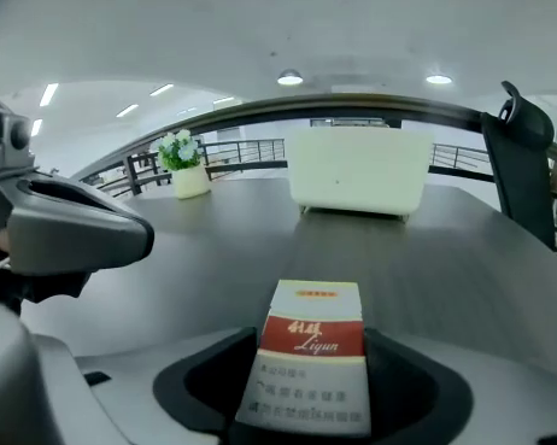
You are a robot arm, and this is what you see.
Operator: Given the spot at pixel (248, 312) and the spot at pixel (383, 210), return the one farther from the camera.
Robot: That's the spot at pixel (383, 210).
Operator: Depth estimate for the spot at pixel (294, 358), please. Use centimetres.
Robot: It's roughly 8.8 centimetres from the lens.
Operator: Next, the distance between the spot at pixel (398, 88) and the spot at pixel (309, 160). Use centimetres.
Robot: Best guess: 551.8 centimetres.
Operator: Need depth of the spot at pixel (262, 281) from the camera. Use centimetres.
Robot: Roughly 16.0 centimetres from the viewpoint.
